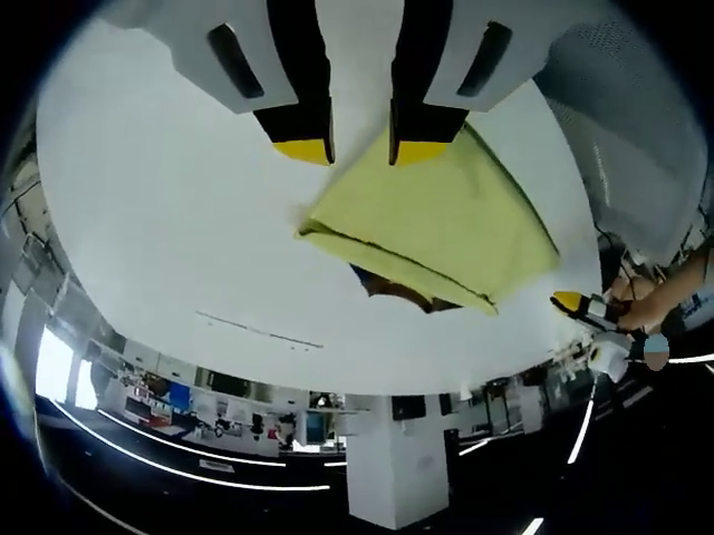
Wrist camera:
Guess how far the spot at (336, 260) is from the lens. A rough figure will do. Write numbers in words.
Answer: twenty-eight centimetres
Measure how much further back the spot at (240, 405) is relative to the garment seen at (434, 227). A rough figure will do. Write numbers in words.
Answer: one hundred fifty-one centimetres
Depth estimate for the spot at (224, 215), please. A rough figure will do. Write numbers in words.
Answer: twenty-two centimetres
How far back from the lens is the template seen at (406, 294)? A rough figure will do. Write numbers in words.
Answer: thirty-three centimetres
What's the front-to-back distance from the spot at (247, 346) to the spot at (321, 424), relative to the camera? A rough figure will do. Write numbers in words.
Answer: one hundred fifty-eight centimetres
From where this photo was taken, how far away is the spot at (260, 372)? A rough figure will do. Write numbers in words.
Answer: seventy-three centimetres
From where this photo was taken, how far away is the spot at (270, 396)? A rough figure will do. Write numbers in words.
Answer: one hundred ninety-seven centimetres
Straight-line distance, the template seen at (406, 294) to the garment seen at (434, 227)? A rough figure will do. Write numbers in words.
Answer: twelve centimetres
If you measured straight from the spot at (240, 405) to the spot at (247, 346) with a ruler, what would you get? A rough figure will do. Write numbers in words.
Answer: one hundred eighty-nine centimetres
